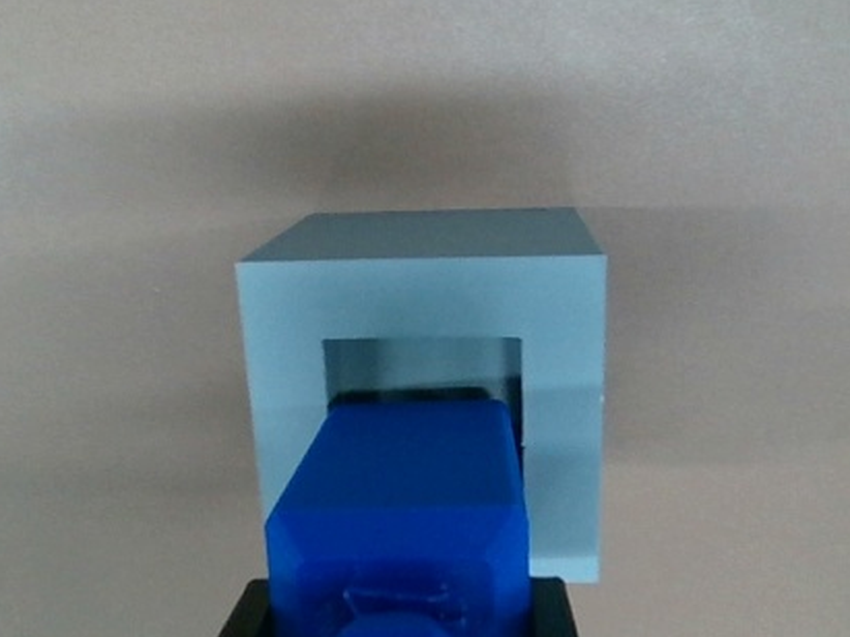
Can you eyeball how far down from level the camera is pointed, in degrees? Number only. 73
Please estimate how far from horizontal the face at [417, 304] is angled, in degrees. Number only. 1
